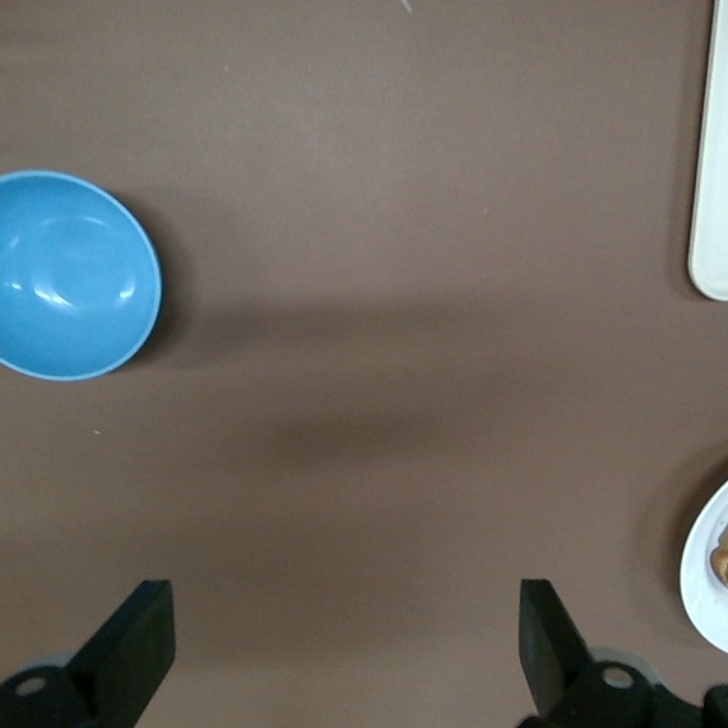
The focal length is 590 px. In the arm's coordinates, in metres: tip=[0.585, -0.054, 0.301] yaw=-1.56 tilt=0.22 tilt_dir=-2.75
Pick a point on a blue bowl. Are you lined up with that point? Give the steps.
Blue bowl: at (49, 269)
Where the gripper would land: (338, 339)
Offset right in the image ≈ -0.200 m
Offset up in the image ≈ 0.063 m
Image right, in the arm's axes = (cos(yaw), sin(yaw)) = (cos(-1.56), sin(-1.56)) = (0.011, -1.000)
Image up, in the arm's axes = (-sin(yaw), cos(yaw)) = (1.000, 0.011)
Move = offset right · image right + offset up · image up = -0.200 · (0.011, -1.000) + 0.063 · (1.000, 0.011) = (0.061, 0.201) m
Target = tip + move = (0.585, -0.054) + (0.061, 0.201) = (0.646, 0.147) m
Length of the move = √(0.061² + 0.201²) = 0.210 m
Lined up (within 0.02 m)? 0.210 ≥ 0.02, so no
